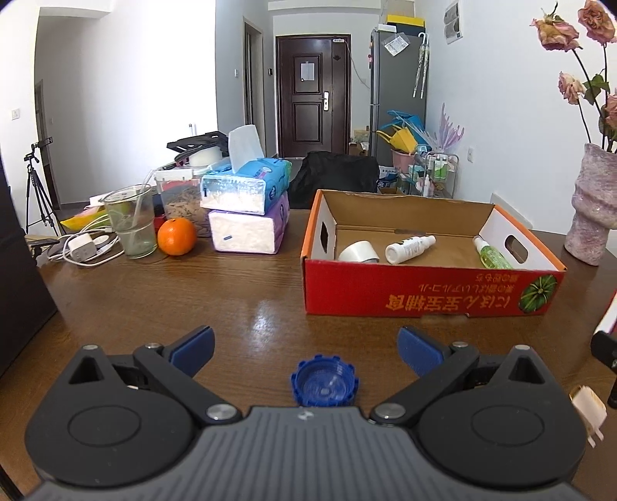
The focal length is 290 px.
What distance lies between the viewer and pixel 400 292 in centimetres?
28.4

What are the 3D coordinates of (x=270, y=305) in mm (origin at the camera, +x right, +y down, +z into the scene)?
(-42, 56, 330)

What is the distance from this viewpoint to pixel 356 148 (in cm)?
407.7

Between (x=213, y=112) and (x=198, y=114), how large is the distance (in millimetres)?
164

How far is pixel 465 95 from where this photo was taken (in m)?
1.537

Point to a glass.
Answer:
(131, 222)

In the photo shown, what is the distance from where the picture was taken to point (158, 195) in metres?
0.470

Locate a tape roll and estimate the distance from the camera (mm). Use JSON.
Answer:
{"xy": [359, 251], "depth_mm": 329}

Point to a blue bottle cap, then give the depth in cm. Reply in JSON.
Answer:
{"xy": [324, 382], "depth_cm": 22.6}

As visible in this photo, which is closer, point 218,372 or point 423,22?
point 218,372

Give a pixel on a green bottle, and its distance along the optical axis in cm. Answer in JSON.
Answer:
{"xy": [492, 256], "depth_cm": 36.4}

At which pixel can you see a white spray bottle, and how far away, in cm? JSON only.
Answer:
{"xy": [410, 247], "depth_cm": 39.2}

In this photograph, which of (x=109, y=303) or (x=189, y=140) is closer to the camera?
(x=109, y=303)

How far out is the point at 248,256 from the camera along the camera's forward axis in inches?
16.75

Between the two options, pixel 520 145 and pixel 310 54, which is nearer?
pixel 520 145

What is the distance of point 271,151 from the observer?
4.310m

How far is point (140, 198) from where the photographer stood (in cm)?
39.0

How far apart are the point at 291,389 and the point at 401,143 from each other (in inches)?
100.79

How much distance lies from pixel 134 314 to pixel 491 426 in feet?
1.202

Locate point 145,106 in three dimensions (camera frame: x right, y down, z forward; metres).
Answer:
(-1.656, -1.539, 2.317)

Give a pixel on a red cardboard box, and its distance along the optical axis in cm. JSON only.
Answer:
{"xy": [424, 293], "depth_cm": 28.3}

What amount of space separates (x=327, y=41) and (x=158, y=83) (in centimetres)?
277.7

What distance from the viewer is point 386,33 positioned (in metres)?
2.135
